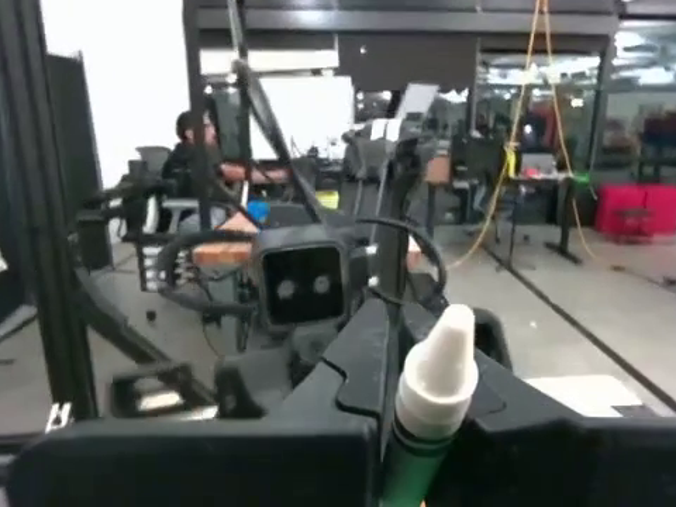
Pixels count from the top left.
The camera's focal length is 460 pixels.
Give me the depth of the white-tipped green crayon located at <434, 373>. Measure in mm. about 61 millimeters
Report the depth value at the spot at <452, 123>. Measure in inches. about 193.0 inches
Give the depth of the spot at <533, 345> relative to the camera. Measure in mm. about 2648 millimeters
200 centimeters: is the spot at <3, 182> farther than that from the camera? yes
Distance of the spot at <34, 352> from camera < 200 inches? yes
